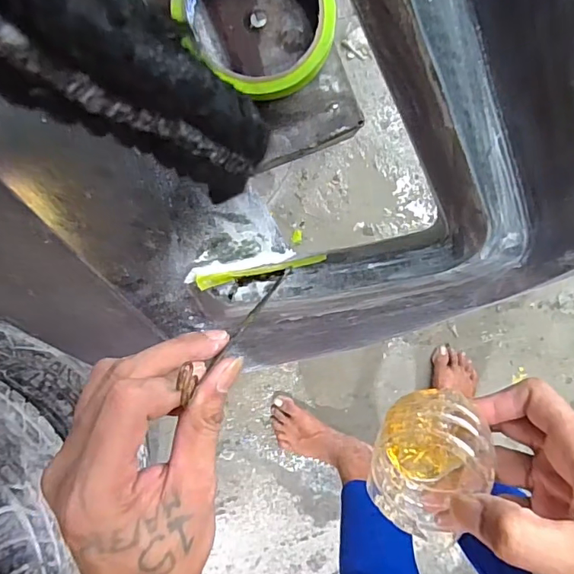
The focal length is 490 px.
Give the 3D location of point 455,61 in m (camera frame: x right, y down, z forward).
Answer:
(0.067, -0.090, 0.190)

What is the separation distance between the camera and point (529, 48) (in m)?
0.19

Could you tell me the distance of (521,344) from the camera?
3.357 feet

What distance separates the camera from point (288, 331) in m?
0.40

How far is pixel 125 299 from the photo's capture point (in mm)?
341

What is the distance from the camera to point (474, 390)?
1.02 meters

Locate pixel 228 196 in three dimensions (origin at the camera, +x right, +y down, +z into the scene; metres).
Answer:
(-0.035, -0.054, 0.294)

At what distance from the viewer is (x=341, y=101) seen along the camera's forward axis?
303 millimetres

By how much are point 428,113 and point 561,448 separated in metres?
0.17

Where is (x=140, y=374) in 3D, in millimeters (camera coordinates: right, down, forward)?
(-66, 40, 227)

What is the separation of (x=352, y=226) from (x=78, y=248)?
759 millimetres

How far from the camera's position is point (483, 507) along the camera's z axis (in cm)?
21.4

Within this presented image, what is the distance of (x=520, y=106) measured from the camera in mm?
209

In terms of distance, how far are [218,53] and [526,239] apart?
8.64 inches

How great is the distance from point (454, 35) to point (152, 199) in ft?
0.58

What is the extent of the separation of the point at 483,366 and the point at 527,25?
0.94 meters

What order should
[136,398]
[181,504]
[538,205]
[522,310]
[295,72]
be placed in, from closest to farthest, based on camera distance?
1. [136,398]
2. [181,504]
3. [538,205]
4. [295,72]
5. [522,310]

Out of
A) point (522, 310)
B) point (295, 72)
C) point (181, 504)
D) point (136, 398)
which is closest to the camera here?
point (136, 398)

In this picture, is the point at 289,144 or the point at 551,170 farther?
the point at 289,144

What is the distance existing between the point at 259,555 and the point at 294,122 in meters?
1.05

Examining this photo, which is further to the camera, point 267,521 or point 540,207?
point 267,521

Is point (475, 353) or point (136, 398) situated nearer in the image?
point (136, 398)

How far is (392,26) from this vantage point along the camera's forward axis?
0.593 feet
